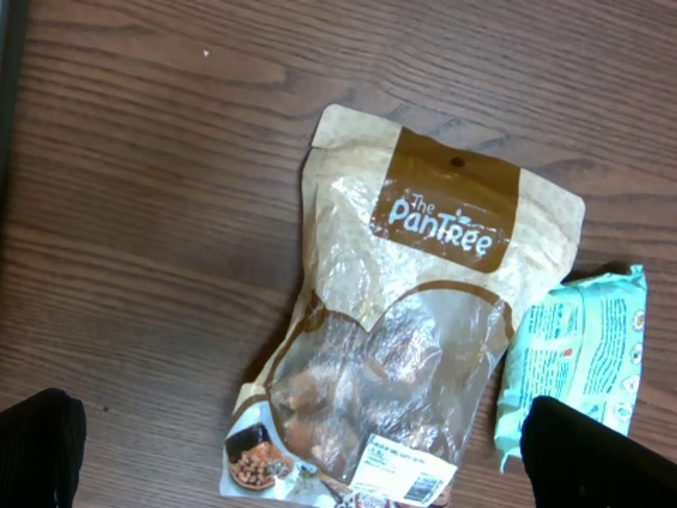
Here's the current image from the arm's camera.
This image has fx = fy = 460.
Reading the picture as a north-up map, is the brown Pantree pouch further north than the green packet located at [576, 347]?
yes
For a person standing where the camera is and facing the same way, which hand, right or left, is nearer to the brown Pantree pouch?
right
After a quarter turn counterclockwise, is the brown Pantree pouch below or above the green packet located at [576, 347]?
below
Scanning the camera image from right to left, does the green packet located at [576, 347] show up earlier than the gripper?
yes
